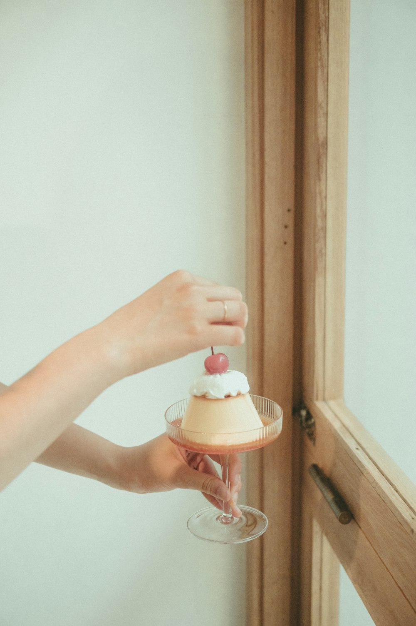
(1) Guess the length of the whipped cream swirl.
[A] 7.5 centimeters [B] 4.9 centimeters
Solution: B
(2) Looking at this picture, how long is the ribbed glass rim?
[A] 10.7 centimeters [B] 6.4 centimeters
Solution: A
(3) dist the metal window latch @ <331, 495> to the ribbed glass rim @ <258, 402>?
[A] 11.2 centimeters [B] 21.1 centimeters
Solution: A
